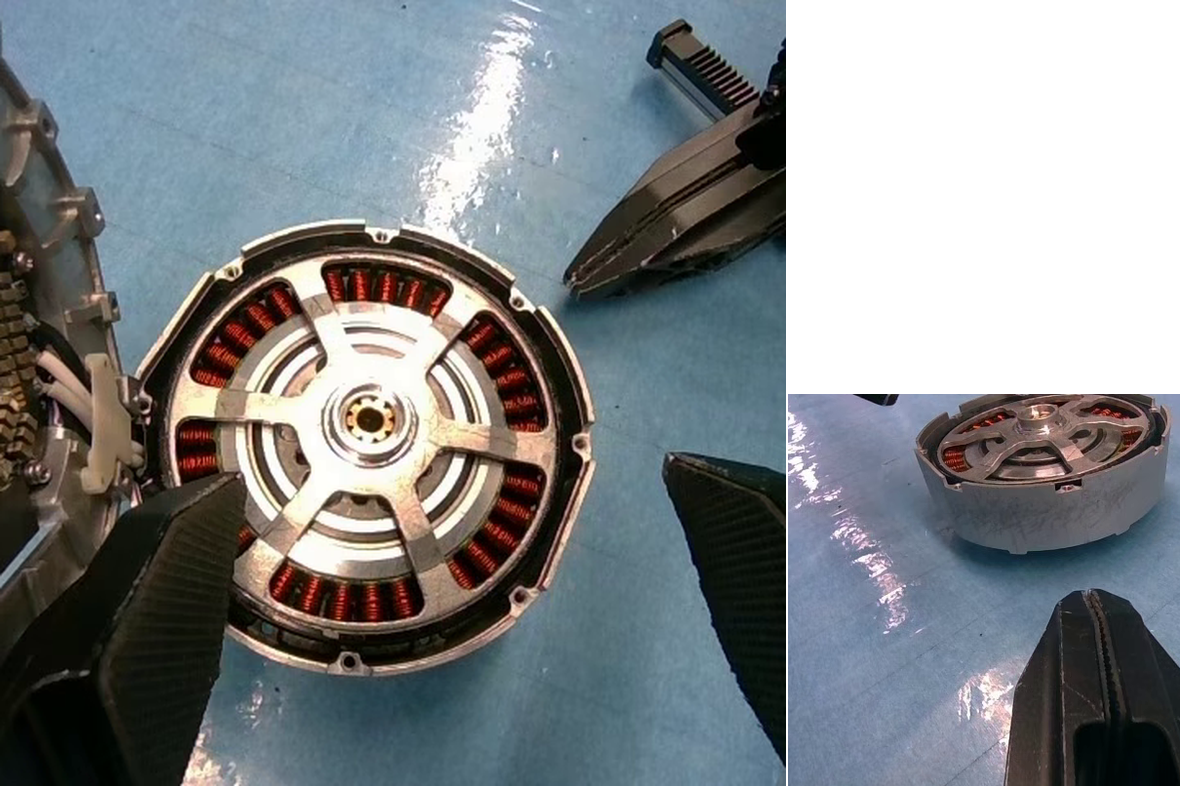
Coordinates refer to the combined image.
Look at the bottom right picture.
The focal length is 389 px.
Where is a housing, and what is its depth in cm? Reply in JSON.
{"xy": [1049, 505], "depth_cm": 13.1}
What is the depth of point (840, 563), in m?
0.173
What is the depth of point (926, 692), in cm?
12.0
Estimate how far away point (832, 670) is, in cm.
13.0
